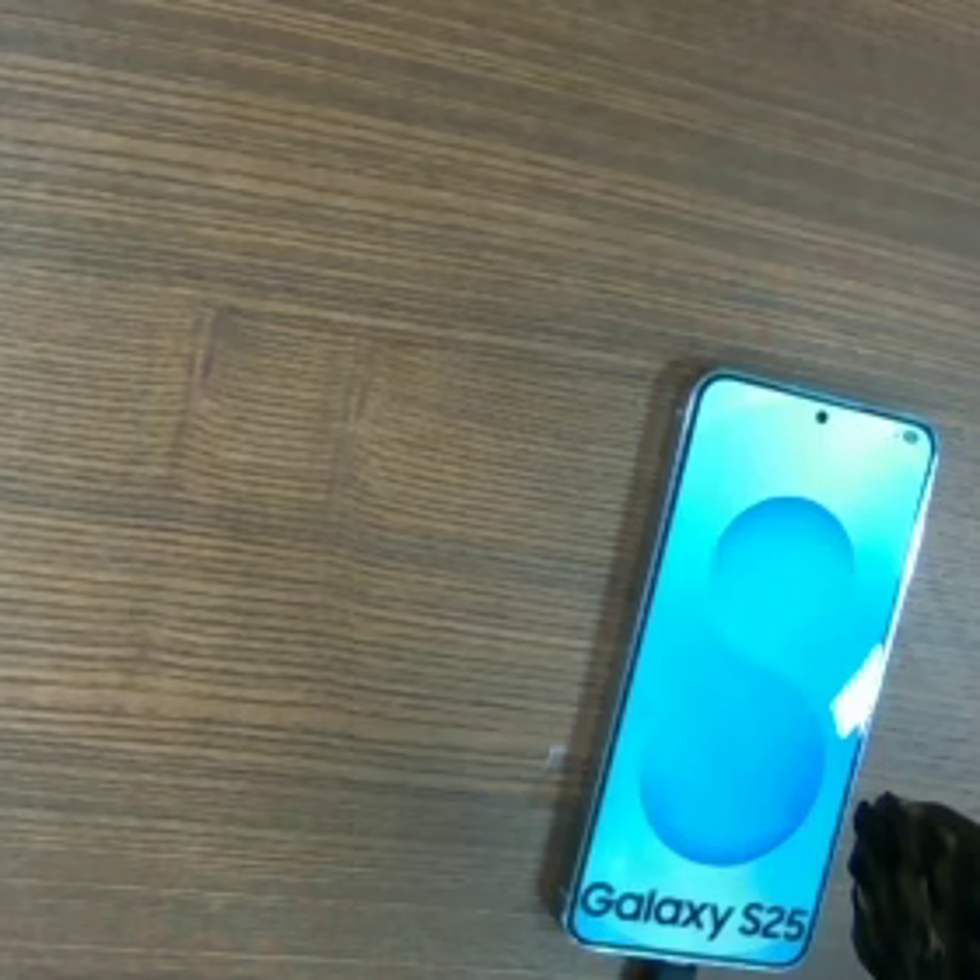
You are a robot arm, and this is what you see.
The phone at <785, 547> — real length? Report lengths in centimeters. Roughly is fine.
Looks like 15cm.
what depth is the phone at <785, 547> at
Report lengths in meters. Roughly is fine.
It's 0.28m away.
